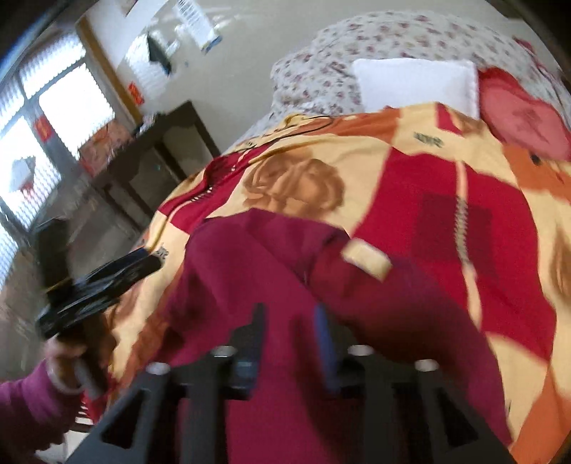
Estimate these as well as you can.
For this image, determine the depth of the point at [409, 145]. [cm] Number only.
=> 29.6
